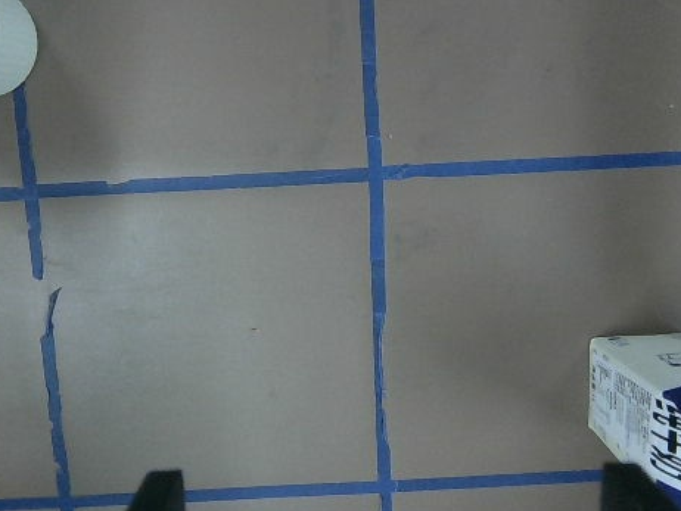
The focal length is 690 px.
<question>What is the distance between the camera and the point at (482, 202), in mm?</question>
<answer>approximately 489 millimetres</answer>
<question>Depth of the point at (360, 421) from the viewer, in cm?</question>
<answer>approximately 52 centimetres</answer>
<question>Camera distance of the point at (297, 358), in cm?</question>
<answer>approximately 51 centimetres</answer>
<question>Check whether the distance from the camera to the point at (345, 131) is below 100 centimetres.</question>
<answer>yep</answer>
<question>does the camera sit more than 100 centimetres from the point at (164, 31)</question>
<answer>nope</answer>
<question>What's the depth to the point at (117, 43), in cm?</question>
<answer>approximately 46 centimetres</answer>
